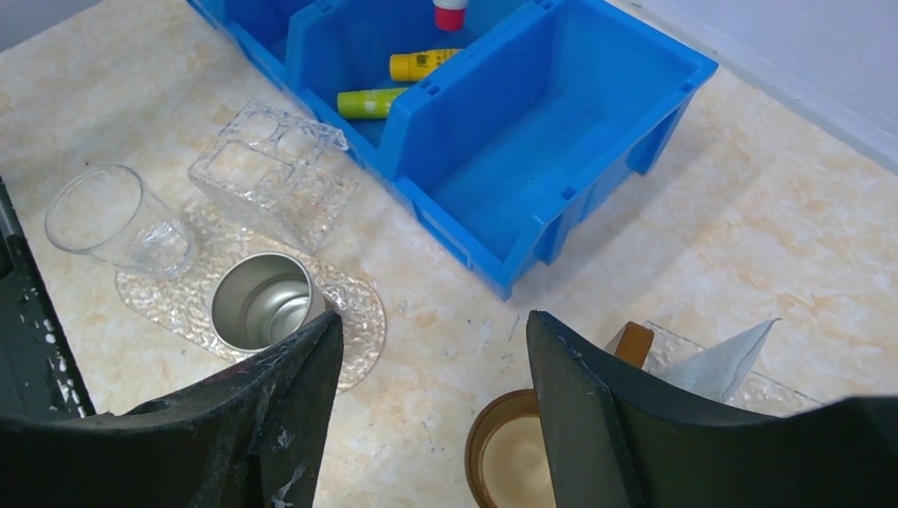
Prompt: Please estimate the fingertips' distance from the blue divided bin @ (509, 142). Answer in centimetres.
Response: About 35.8 centimetres

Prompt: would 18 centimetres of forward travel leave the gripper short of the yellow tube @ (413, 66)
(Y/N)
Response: Y

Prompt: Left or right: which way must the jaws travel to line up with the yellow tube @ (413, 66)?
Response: Left

